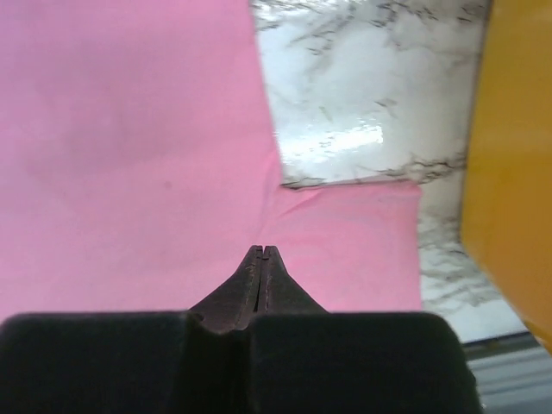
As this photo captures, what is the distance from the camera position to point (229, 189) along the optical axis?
9.48 inches

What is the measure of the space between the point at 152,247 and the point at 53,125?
10.3cm

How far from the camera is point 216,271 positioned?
0.271 metres

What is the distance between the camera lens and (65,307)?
27.0 centimetres

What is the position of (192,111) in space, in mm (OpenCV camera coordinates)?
(-54, -62, 214)

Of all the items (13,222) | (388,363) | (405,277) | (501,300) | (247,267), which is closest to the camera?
(388,363)

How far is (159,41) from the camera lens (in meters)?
0.195

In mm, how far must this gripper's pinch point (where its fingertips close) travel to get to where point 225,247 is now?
118

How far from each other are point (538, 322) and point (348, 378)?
8.47 inches

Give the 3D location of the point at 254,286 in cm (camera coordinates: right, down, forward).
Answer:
(-0.7, 2.2, 9.6)

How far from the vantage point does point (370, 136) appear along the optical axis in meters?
0.236

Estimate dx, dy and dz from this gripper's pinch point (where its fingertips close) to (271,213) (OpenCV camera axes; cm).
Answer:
(0.1, -1.6, 10.4)

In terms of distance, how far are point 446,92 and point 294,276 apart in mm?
176

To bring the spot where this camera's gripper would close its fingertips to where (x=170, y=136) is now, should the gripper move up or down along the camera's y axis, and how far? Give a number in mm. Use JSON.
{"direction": "up", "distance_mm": 67}

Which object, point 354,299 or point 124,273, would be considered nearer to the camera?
point 124,273

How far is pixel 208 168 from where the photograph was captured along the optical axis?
0.762 ft

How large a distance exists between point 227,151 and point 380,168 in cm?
11.2

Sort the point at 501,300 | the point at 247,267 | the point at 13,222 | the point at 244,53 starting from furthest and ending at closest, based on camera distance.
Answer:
the point at 501,300 > the point at 13,222 > the point at 244,53 > the point at 247,267

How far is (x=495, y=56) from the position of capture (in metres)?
0.198

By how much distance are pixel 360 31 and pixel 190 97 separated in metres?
0.112

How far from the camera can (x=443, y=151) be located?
0.813 ft

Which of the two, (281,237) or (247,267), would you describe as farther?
(281,237)

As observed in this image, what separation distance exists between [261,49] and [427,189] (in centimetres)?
16.0

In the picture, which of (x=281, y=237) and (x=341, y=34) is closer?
(x=341, y=34)

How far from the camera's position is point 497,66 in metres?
0.197

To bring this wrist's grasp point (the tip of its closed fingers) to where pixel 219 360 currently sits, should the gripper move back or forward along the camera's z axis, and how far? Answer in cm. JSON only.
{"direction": "back", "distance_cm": 10.0}

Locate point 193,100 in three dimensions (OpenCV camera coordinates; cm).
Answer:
(-5.3, -6.8, 21.1)
